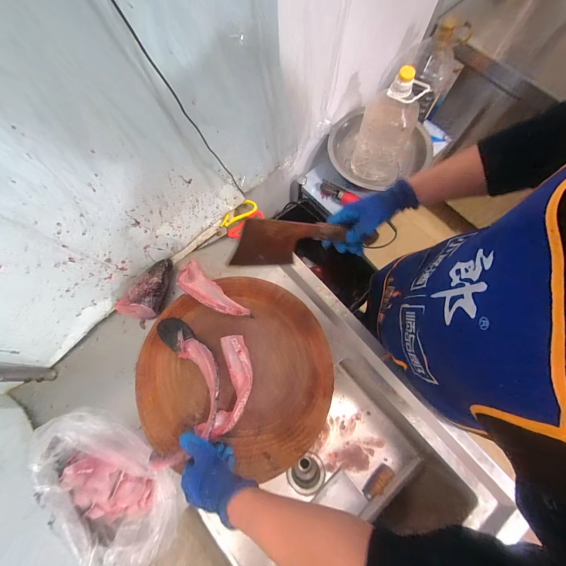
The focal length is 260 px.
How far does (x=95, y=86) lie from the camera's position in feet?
1.29

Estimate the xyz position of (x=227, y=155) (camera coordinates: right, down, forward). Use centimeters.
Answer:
(-13.8, -32.0, 65.2)

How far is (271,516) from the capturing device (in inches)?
14.32

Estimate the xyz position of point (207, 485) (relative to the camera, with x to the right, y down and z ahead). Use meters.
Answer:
(-0.119, 0.320, 0.411)

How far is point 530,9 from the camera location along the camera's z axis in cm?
109.0

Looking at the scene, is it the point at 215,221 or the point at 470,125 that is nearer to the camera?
the point at 215,221

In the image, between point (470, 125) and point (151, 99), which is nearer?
point (151, 99)

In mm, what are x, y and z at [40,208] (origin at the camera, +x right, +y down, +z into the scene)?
(-418, -129, 449)

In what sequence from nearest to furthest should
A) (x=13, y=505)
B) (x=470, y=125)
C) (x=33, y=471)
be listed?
(x=13, y=505) < (x=33, y=471) < (x=470, y=125)

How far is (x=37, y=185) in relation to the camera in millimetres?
427

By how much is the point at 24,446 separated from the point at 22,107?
66.8cm

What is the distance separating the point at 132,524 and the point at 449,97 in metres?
1.80

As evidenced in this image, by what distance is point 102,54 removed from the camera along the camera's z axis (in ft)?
1.22

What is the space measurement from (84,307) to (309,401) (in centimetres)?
57.9

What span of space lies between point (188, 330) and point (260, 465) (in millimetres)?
313

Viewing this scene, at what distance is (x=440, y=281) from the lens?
0.37 meters

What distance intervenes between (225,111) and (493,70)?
112.5 centimetres

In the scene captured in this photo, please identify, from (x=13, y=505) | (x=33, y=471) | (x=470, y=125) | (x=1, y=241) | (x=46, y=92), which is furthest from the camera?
(x=470, y=125)

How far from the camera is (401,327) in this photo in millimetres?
483

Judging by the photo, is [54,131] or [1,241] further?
[1,241]

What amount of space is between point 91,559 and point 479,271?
0.81m

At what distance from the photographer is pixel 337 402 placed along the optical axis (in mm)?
864

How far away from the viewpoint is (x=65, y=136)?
411 mm
